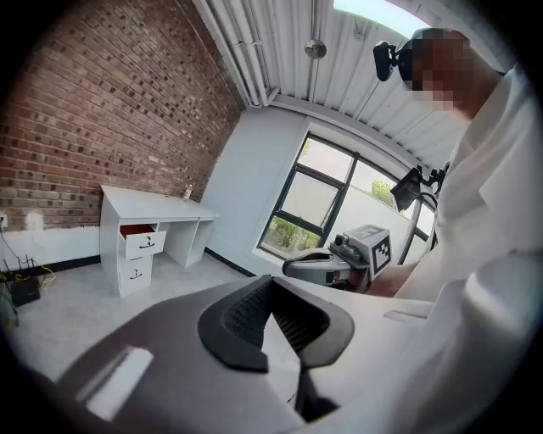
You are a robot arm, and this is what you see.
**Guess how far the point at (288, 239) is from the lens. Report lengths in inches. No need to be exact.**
Around 87 inches

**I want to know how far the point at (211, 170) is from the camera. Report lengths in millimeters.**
Around 2010 millimeters

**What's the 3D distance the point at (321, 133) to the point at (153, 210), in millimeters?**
Around 2625 millimeters

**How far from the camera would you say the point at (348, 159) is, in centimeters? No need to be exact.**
Around 208 centimeters

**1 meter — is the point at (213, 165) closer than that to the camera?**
No

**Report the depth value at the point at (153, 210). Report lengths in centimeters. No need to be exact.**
Around 79 centimeters

